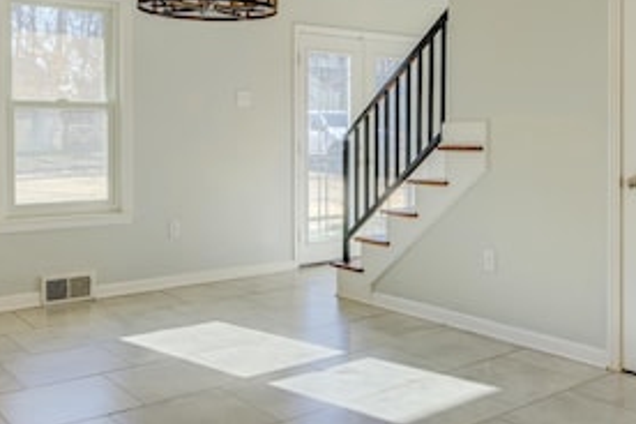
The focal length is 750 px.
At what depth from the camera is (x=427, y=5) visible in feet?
24.6

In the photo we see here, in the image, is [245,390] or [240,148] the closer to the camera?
[245,390]

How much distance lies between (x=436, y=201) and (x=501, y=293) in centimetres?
72

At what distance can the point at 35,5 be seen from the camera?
5278mm

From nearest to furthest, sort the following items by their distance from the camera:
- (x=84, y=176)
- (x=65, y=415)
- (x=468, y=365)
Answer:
(x=65, y=415) < (x=468, y=365) < (x=84, y=176)

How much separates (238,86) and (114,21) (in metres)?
1.13

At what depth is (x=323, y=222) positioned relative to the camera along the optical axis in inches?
276

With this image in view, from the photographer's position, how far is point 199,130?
605 centimetres

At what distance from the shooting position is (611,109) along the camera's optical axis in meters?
3.73

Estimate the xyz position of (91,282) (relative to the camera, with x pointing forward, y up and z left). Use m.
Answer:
(5.60, -0.49, 1.64)

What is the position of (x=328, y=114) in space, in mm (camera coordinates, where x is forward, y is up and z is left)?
(6884, 914, -101)

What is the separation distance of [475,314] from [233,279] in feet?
7.61

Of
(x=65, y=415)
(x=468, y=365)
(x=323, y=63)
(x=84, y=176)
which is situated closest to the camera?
(x=65, y=415)

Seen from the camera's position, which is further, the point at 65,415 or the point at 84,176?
the point at 84,176

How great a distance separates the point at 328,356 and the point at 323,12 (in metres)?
3.57

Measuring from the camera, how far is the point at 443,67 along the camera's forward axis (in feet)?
16.5

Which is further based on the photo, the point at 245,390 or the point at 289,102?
the point at 289,102

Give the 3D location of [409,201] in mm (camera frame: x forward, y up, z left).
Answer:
(5715, 90, -697)

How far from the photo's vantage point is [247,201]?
251 inches

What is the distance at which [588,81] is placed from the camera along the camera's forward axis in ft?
12.6

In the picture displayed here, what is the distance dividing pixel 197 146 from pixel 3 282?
1.73 metres

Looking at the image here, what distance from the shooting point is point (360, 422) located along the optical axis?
325 centimetres

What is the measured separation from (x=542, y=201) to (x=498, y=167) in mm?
360
